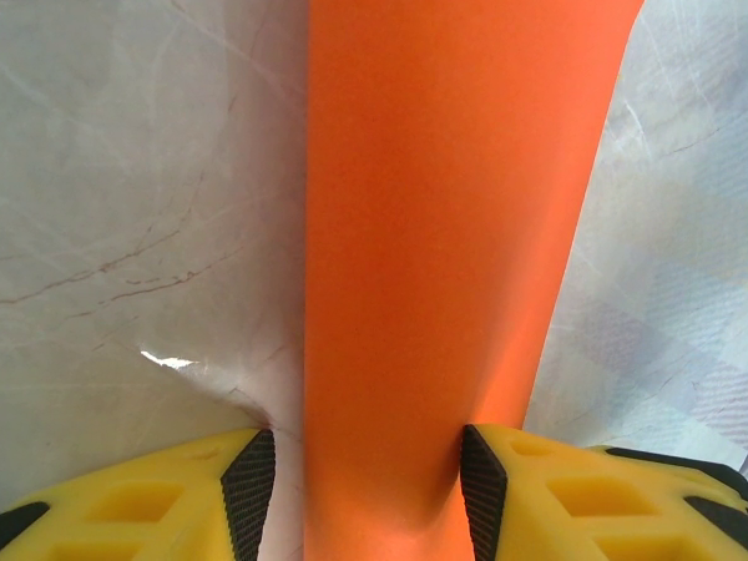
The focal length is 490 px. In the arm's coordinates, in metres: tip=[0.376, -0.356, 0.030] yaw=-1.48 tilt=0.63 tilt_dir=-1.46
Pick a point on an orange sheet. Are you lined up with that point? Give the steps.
Orange sheet: pixel (463, 75)
Going straight down, the gripper lands at: (358, 444)
Offset right in the picture ~ 0.021 m
Offset up in the picture ~ 0.065 m
Picture right, in the arm's axes = (cos(yaw), sin(yaw)) = (cos(-1.48), sin(-1.48)) = (0.091, -0.996)
Picture up, in the arm's axes = (-sin(yaw), cos(yaw)) = (0.996, 0.091)
Move = offset right * picture right + offset up * picture up = 0.021 * (0.091, -0.996) + 0.065 * (0.996, 0.091) = (0.067, -0.015) m
New position = tip + move = (0.376, -0.356) + (0.067, -0.015) = (0.443, -0.371) m
Length of the move = sqrt(0.067**2 + (-0.015)**2) = 0.069 m
Lined up (within 0.02 m)? 0.069 >= 0.02, so no
